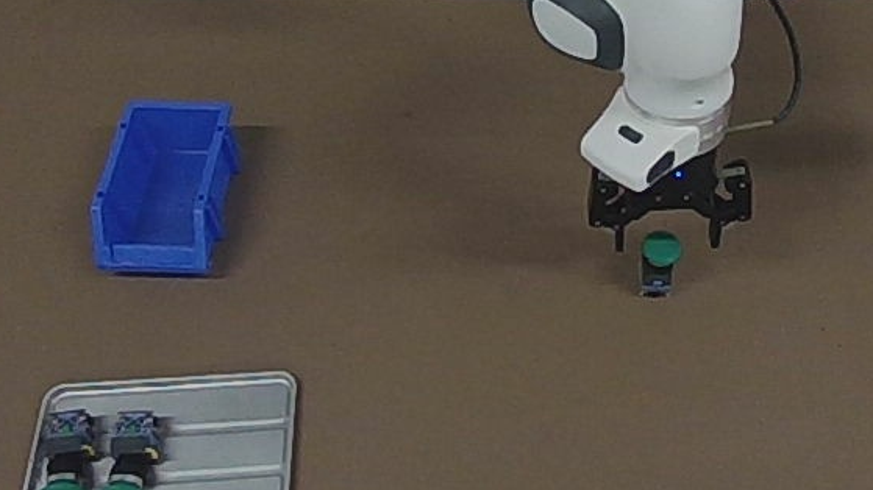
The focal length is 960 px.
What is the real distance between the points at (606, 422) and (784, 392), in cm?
17.7
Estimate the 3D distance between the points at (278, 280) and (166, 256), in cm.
11.3
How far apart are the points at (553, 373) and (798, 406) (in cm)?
23.7
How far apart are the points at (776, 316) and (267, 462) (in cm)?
51.5
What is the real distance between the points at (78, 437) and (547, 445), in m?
0.42
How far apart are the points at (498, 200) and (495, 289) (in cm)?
10.9
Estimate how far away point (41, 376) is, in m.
0.92
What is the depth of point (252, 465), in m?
0.88
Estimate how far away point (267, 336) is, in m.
0.96
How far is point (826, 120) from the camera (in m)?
1.13
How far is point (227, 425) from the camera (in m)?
0.90
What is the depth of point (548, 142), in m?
1.10
